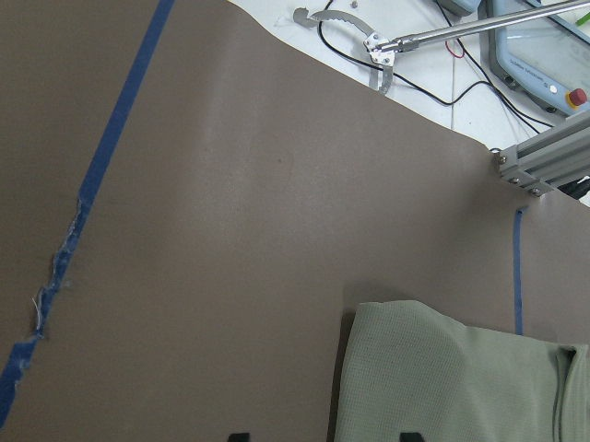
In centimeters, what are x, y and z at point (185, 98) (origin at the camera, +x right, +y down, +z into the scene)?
(-8.2, -9.3, 32.1)

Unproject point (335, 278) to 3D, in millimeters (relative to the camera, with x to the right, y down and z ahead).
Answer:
(31, 43, 337)

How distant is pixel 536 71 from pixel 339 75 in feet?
1.665

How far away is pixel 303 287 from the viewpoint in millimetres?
321

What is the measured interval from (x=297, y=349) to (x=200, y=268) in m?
0.089

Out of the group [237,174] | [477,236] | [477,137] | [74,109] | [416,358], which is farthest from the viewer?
[477,137]

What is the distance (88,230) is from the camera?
26.3cm

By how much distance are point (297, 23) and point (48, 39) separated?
0.332m

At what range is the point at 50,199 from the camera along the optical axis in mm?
259

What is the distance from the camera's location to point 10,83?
10.52 inches

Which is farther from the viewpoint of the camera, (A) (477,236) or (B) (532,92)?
(B) (532,92)

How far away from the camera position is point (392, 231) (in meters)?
0.378

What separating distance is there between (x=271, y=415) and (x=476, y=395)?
0.192 m

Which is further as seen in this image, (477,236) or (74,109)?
(477,236)

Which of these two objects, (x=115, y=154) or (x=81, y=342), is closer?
(x=81, y=342)

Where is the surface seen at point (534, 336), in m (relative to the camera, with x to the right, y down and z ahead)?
(0.236, 0.112, 0.424)

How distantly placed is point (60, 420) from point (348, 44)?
0.527 m

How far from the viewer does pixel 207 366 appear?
0.897 feet

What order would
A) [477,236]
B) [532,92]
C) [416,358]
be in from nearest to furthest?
1. [416,358]
2. [477,236]
3. [532,92]

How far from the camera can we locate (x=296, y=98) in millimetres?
370

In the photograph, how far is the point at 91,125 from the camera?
283 millimetres

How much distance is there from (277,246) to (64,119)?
0.165 meters

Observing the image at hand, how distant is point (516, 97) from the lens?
728mm
